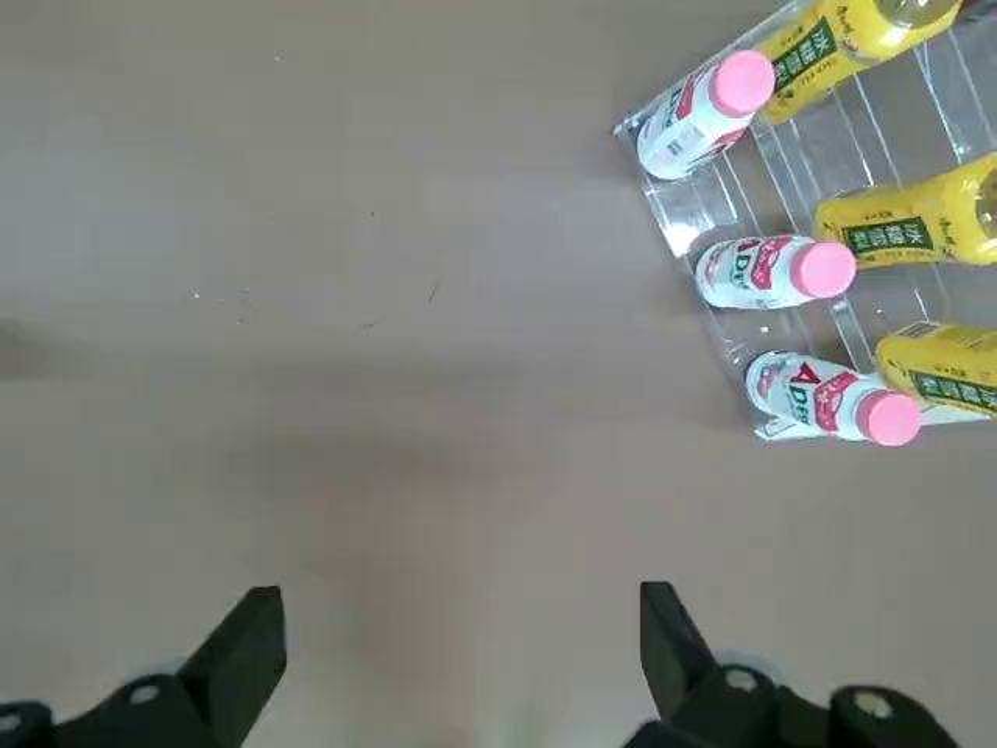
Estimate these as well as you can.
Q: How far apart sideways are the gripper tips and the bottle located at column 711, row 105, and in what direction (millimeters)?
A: 154 mm to the right, approximately.
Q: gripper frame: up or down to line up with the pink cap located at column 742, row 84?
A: Move the gripper up.
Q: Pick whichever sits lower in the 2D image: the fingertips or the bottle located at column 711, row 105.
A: In the 2D image, the fingertips appear lower than the bottle located at column 711, row 105.
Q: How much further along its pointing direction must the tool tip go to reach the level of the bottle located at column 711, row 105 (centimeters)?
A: 28.9 cm from the fingertips.
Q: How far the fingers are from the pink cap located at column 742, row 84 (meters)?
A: I'd put it at 0.389 m.
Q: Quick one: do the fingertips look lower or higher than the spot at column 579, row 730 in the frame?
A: In the frame, the fingertips appear higher than the spot at column 579, row 730.
